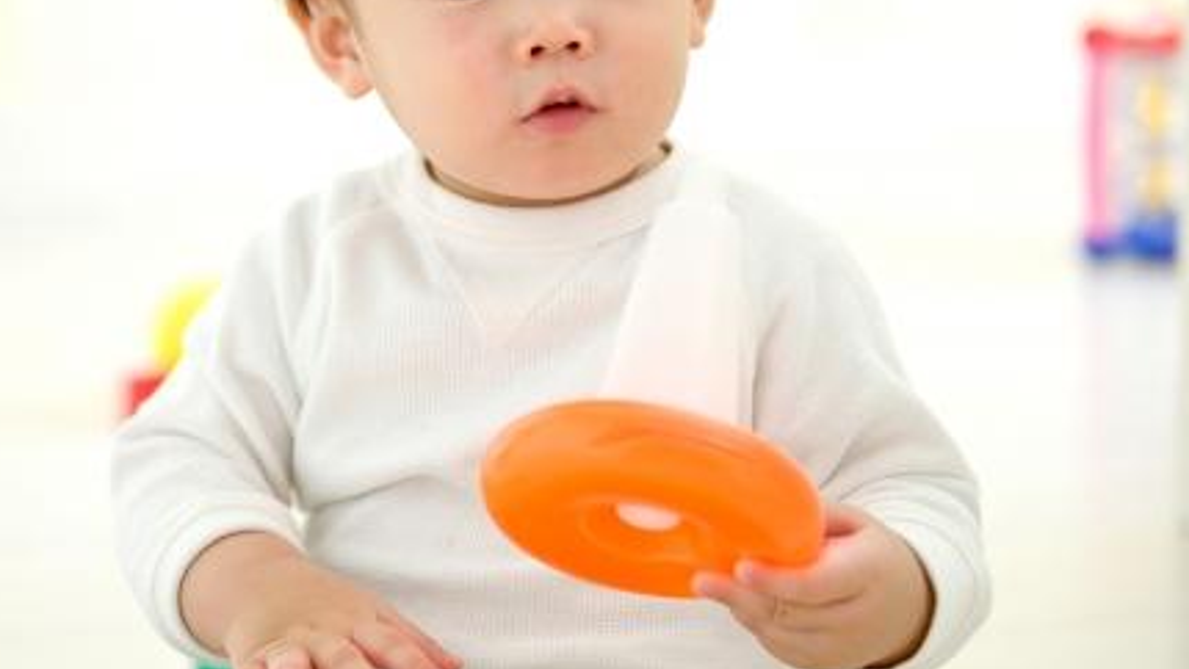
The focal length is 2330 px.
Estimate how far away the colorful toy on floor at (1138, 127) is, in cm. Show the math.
Edge pixels: (1132, 24), (1128, 260)
True size ≈ 32.6 cm
Size in pixels = √((1132 - 1128)² + (260 - 24)²) = 236 px
Depth = focal length · true size / size in pixels = 2330 · 32.6 / 236 = 321.9 cm
